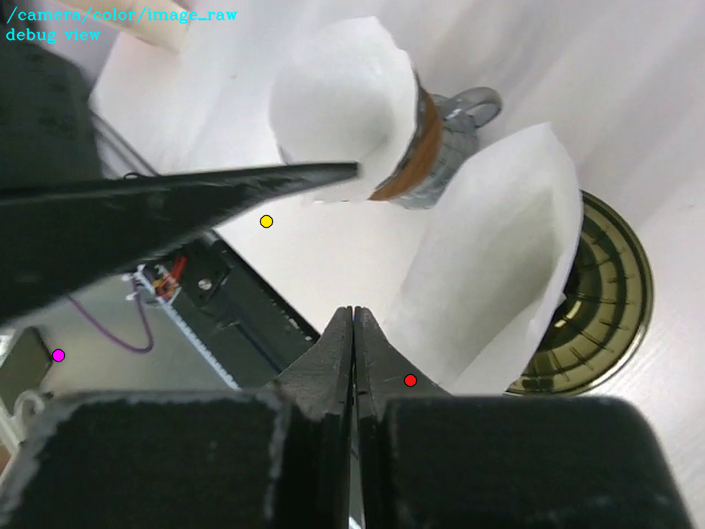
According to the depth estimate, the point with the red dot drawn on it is 3 inches from the camera.
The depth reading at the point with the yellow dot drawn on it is 20 inches.
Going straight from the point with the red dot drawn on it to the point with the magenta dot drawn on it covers 31 inches.
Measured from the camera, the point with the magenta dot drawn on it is 27 inches away.
